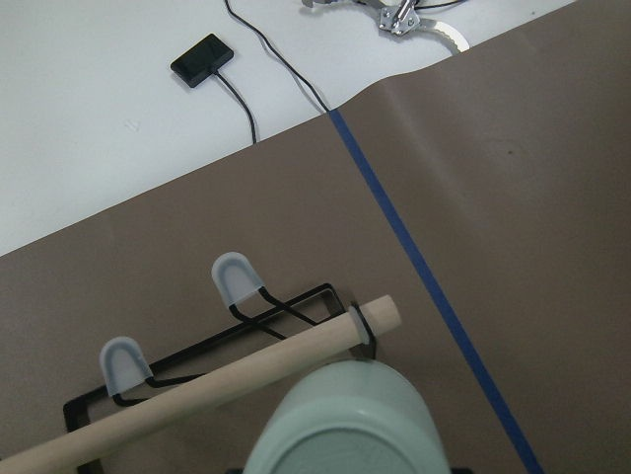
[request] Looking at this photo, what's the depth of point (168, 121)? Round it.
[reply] 0.58 meters
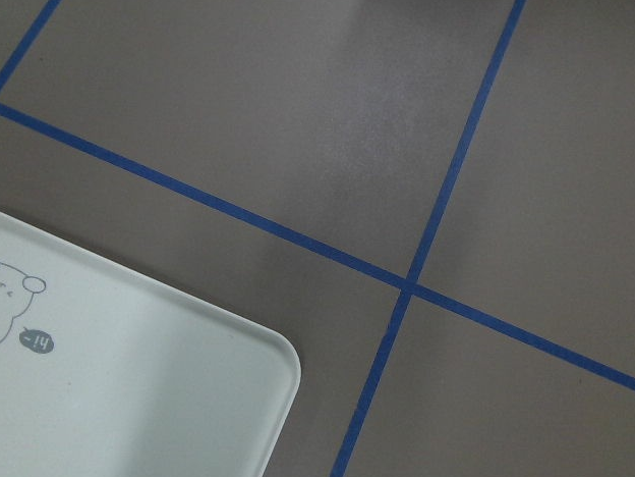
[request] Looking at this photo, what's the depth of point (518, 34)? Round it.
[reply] 0.46 meters
